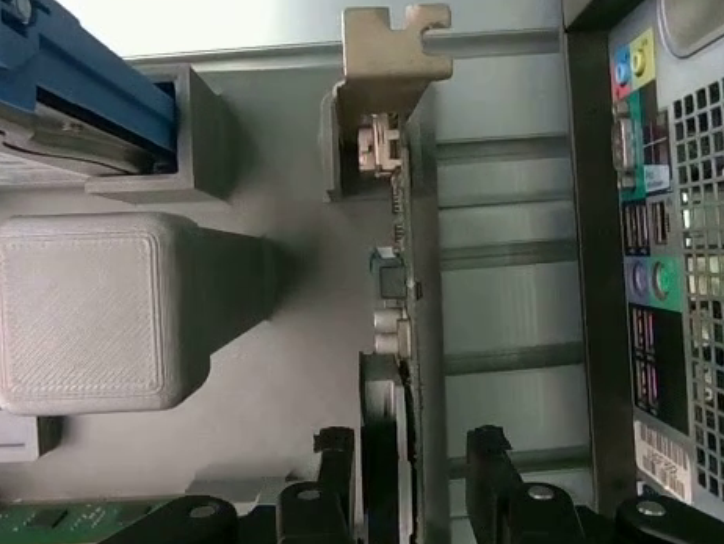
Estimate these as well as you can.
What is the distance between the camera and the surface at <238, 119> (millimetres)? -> 227 millimetres
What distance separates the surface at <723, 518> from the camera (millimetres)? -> 163 millimetres
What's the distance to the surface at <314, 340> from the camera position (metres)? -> 0.229 metres
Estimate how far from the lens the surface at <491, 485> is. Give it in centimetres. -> 11.8 centimetres
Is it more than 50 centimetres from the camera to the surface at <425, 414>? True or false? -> false
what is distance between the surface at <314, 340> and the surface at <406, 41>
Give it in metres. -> 0.142 metres
